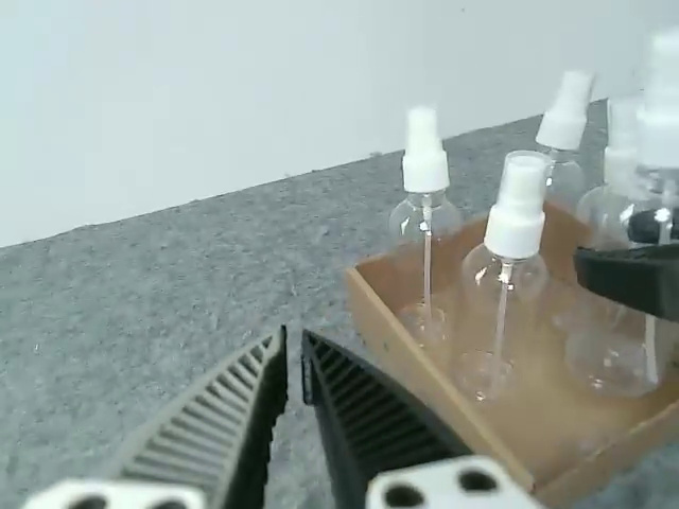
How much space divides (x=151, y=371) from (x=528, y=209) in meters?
0.224

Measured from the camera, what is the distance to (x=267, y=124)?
426 millimetres

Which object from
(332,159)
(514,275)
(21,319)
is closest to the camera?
(514,275)

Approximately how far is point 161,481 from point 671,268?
0.511 feet

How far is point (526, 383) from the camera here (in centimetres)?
25.4

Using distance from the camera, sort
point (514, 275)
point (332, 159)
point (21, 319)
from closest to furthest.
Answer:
point (514, 275) → point (21, 319) → point (332, 159)

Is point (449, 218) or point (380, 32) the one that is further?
point (380, 32)

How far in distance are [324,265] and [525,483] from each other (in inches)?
7.95

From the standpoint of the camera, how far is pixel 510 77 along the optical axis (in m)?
0.469

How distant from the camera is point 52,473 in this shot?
0.243 meters

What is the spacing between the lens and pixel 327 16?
394 mm

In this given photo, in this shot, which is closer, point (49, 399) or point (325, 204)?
point (49, 399)

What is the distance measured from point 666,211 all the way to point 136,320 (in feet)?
0.964

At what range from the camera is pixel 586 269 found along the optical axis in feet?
0.605

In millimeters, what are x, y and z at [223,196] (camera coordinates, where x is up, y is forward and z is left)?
(54, 419, 101)

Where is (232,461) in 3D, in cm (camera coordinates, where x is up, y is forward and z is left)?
(-3.4, 8.0, 1.8)

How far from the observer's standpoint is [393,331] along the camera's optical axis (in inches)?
9.14

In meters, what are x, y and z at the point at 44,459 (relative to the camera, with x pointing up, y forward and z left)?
(-0.105, 0.250, 0.154)

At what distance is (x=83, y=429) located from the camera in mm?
260

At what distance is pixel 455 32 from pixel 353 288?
0.291m

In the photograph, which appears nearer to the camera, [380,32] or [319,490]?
[319,490]

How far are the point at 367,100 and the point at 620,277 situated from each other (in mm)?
319

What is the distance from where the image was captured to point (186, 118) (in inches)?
15.90
